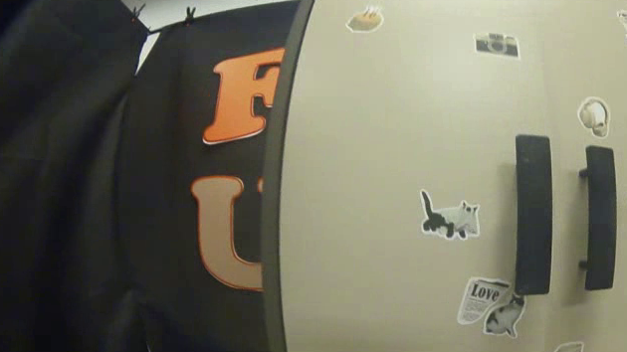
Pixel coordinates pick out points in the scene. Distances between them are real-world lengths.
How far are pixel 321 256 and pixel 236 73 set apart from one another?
2.609 feet

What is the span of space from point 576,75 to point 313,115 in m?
0.265

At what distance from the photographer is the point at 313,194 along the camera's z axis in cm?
25.1

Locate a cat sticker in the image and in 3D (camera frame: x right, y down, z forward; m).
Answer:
(449, 217), at (0.103, 0.035, 0.224)

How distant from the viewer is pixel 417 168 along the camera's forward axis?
23.8 cm

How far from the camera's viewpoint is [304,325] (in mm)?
229

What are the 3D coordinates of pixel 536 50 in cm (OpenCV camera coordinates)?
(20.7, -15.8, 24.2)

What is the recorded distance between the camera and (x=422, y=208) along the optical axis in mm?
230

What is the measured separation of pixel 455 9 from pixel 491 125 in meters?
0.162

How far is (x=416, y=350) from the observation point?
20.6 centimetres

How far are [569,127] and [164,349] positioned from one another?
39.73 inches

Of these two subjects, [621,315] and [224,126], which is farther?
[224,126]

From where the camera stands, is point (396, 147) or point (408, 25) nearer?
point (396, 147)

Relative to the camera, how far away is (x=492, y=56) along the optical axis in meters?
0.249

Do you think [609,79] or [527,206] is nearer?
[527,206]

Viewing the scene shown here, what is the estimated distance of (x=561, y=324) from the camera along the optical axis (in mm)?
183

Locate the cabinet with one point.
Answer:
(417, 275)

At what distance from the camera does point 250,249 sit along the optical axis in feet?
2.474

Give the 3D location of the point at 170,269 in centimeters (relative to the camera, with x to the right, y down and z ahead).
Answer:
(-40.5, 25.8, 77.1)
